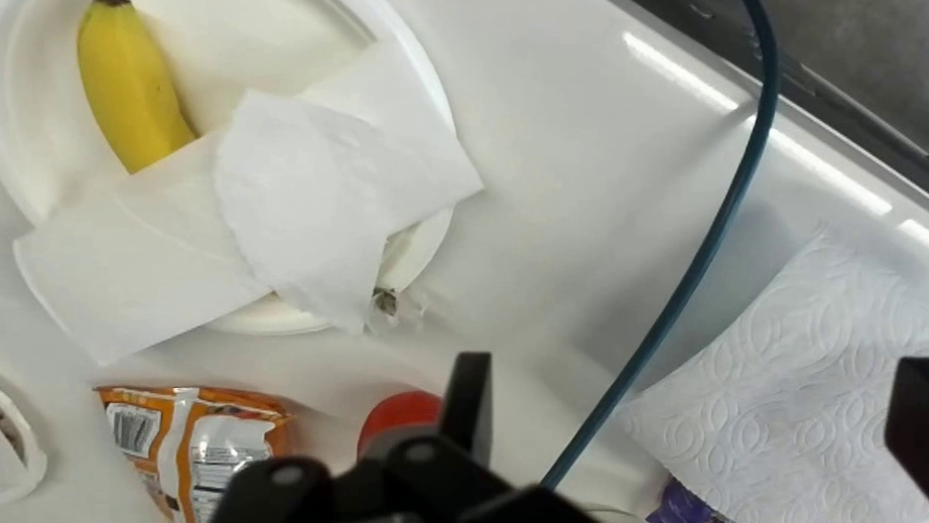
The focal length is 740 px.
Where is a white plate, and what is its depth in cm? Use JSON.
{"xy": [264, 14], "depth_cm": 33.5}
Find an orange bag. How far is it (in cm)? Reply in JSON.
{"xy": [192, 432], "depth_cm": 44.8}
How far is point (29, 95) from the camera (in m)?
0.34
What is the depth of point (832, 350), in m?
0.39
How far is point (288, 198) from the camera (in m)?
0.35
